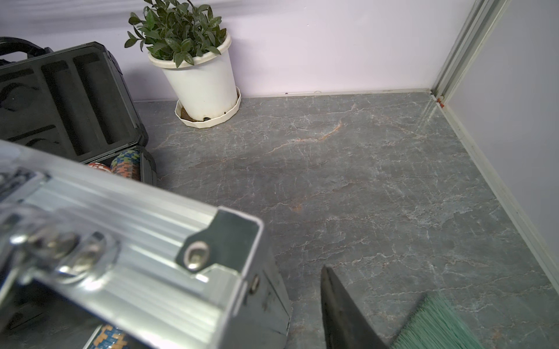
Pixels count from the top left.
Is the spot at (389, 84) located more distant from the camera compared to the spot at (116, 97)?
Yes
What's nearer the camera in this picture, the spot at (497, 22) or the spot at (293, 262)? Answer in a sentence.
In this photo, of the spot at (497, 22) and the spot at (293, 262), the one closer to the camera is the spot at (293, 262).
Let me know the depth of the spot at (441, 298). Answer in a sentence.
The range from the camera to the spot at (441, 298) is 24 centimeters.
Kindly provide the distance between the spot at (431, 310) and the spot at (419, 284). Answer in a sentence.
The spot at (419, 284) lies at a distance from the spot at (431, 310) of about 3 centimeters.
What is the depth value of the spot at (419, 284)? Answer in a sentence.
Relative to the camera, the spot at (419, 284) sits at a depth of 25 centimeters.
